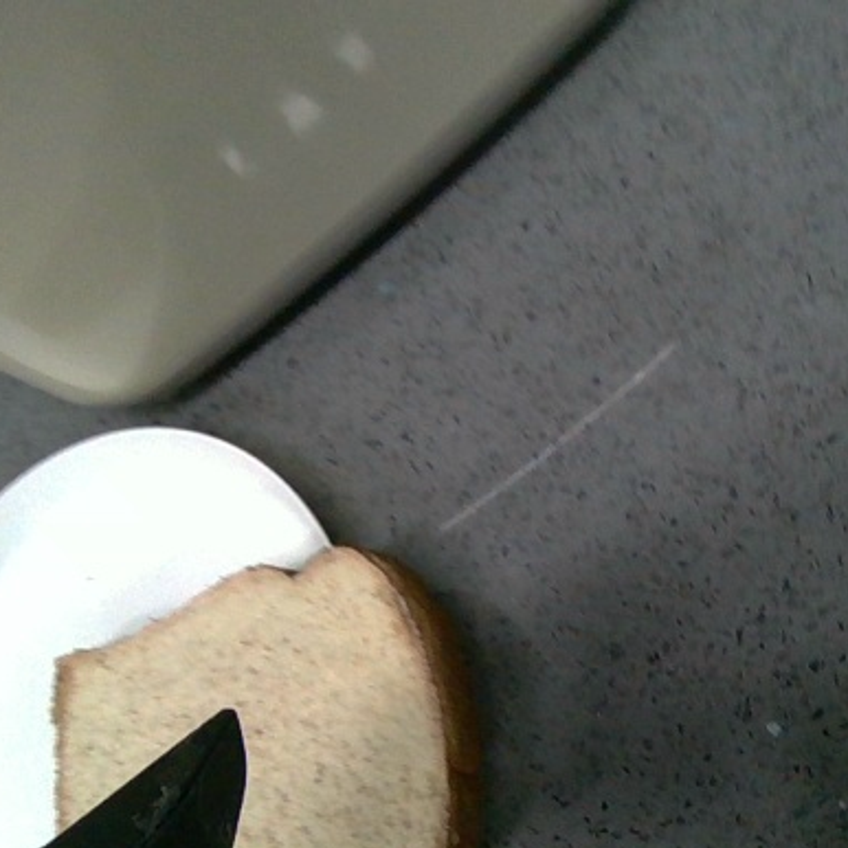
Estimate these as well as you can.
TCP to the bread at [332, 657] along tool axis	9.1 centimeters
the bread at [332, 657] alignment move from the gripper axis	5.1 centimeters left, 6.0 centimeters down
